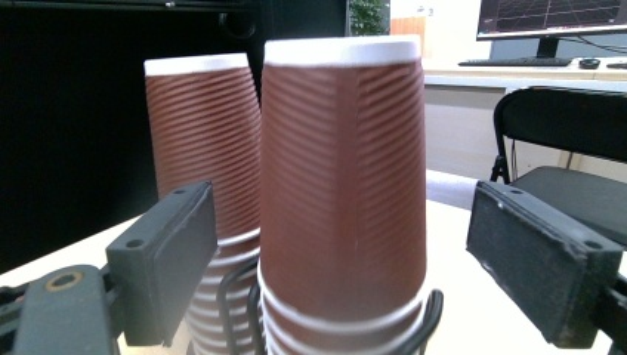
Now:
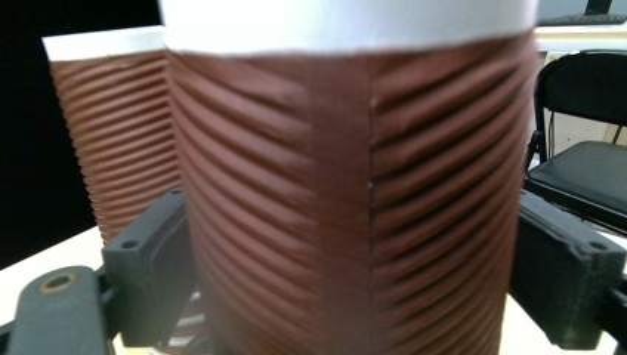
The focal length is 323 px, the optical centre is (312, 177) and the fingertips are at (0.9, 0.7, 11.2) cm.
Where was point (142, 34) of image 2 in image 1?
[214, 59]
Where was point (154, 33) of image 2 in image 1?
[222, 58]
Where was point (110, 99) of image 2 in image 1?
[184, 99]
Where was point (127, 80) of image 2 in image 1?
[197, 87]
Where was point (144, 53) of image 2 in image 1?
[213, 71]
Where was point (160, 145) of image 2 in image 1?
[214, 137]
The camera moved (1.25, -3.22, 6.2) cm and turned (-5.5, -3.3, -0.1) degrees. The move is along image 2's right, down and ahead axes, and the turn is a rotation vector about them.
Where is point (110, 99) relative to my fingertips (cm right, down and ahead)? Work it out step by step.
Match in image 1: (184, 99)
Lens distortion: small
Without the rotation = (184, 99) rotated by (5.5, 3.3, 0.1) degrees = (202, 67)
Shift in x = 202 - 110 = 92 px
Pixels from centre = 202 - 312 = -110 px
Depth = (focal length * move right - pixels from centre * move ahead) / shift = (323 * 1.25 - (-110) * 6.2) / 92 = (403.75 - (-682)) / 92 = 1085.75 / 92 = 11.8 cm
Right of the camera = (x - centre x) * depth / focal length = (110 - 312) * 11.8 / 323 = -7.4 cm
Down from the camera = (y - centre y) * depth / focal length = (99 - 177) * 11.8 / 323 = -2.8 cm
Offset = (right, down, depth) - fingertips = (-7.4, -2.8, 11.8) - (0.9, 0.7, 11.2) = (-8.3, -3.5, 0.6) cm
Between the fingers? no
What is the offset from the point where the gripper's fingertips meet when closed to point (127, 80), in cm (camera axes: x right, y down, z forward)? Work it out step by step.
Match in image 1: (197, 87)
Lens distortion: small
Without the rotation = (197, 87) rotated by (5.5, 3.3, 0.1) degrees = (214, 54)
Shift in x = 214 - 127 = 87 px
Pixels from centre = 214 - 312 = -98 px
Depth = (focal length * move right - pixels from centre * move ahead) / shift = (323 * 1.25 - (-98) * 6.2) / 87 = (403.75 - (-607.6)) / 87 = 1011.35 / 87 = 11.6 cm
Right of the camera = (x - centre x) * depth / focal length = (127 - 312) * 11.6 / 323 = -6.6 cm
Down from the camera = (y - centre y) * depth / focal length = (80 - 177) * 11.6 / 323 = -3.5 cm
Offset = (right, down, depth) - fingertips = (-6.6, -3.5, 11.6) - (0.9, 0.7, 11.2) = (-7.5, -4.2, 0.4) cm
Between the fingers? no
